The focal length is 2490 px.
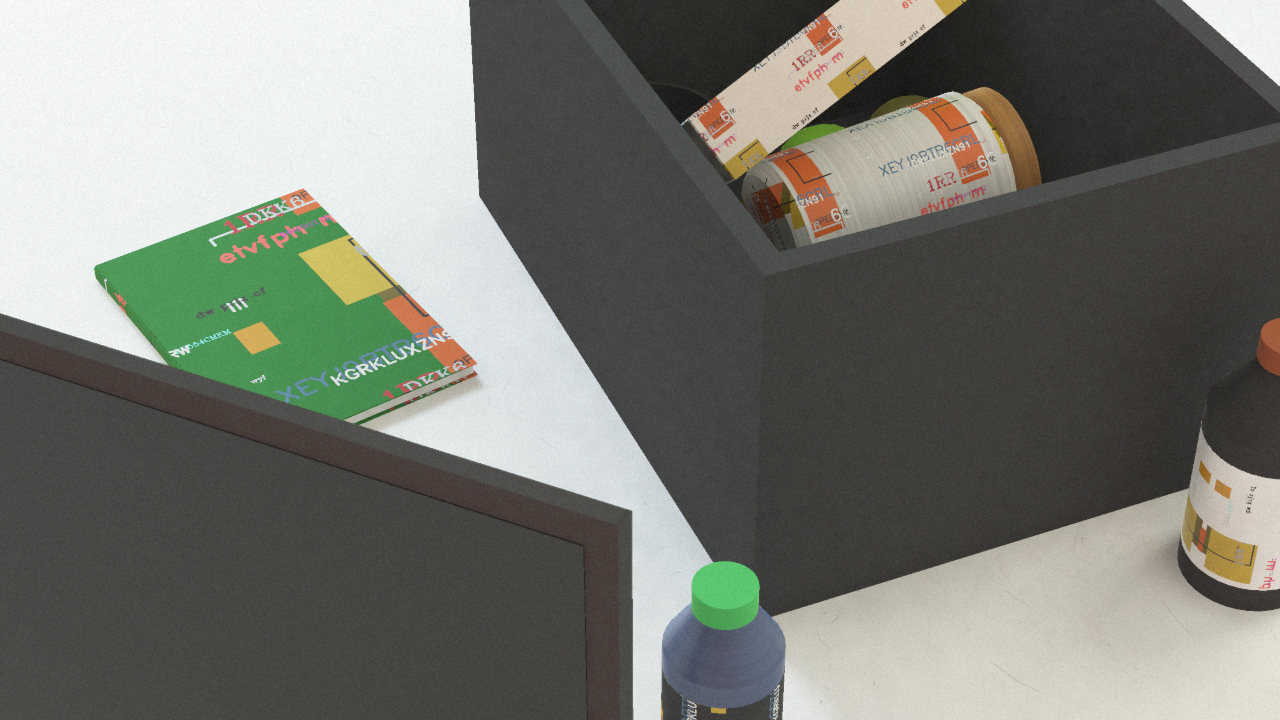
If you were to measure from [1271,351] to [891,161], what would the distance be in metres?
0.213

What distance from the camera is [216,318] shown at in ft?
4.685

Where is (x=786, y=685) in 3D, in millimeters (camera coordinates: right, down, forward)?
(72, 160, 1218)

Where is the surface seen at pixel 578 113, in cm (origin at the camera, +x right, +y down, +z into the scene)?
(-3.2, -13.0, 130.7)

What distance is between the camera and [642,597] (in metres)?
1.266

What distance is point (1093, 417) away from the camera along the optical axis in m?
1.262

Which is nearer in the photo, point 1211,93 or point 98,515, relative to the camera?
point 98,515

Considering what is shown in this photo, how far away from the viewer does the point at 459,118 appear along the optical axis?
1602mm

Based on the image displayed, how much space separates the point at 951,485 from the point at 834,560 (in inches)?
2.75

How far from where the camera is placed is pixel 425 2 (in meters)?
1.713

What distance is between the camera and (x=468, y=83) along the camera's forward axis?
64.34 inches

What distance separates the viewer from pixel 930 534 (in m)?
1.266

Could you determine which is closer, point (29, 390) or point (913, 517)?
point (29, 390)

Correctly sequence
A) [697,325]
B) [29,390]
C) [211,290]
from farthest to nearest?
[211,290]
[697,325]
[29,390]

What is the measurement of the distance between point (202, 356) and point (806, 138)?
0.375m

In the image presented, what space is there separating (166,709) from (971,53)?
905mm

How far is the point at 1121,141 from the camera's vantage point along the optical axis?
136.1 centimetres
